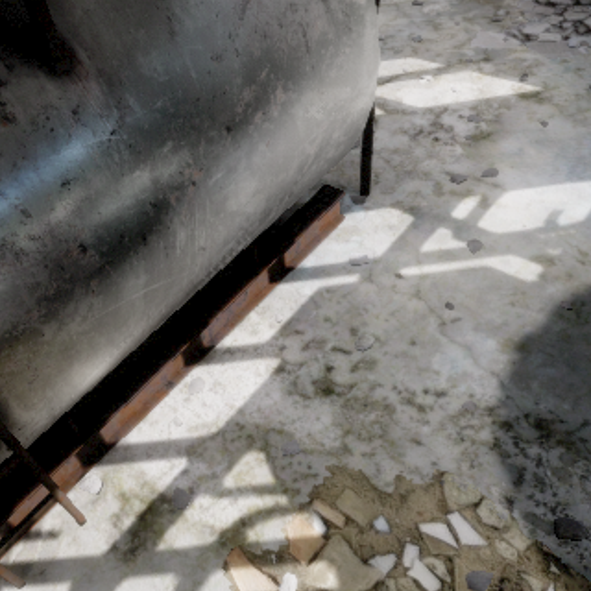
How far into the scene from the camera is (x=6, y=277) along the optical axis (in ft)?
10.1

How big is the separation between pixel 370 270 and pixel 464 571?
119 inches

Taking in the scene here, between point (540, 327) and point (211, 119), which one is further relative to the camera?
point (540, 327)

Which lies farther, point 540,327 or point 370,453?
point 540,327

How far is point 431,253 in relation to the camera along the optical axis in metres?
6.37

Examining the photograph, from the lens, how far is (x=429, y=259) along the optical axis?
6.32m

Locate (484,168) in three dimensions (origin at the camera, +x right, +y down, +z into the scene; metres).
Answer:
(2.13, -1.43, 7.23)

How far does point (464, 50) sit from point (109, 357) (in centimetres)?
729

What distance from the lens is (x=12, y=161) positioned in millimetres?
3026

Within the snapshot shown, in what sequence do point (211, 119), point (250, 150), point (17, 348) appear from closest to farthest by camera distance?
point (17, 348) → point (211, 119) → point (250, 150)

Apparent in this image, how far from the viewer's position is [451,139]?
7649 millimetres

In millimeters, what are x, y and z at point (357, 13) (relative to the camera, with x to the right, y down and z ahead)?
(443, -2162, 4783)

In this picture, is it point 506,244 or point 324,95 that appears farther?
point 506,244

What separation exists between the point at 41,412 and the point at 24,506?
1.30 metres

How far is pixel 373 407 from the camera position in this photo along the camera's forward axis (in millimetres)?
5181

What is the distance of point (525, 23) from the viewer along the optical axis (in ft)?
30.8

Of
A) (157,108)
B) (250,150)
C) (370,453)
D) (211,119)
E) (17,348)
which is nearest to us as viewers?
(17,348)

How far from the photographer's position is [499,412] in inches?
201

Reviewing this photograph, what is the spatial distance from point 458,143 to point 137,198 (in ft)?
16.7

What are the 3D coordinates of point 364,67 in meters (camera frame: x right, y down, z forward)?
(0.53, -1.86, 5.08)

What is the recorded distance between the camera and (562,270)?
6110mm

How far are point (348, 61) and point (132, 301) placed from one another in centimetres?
259

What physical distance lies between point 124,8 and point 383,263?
3.68m
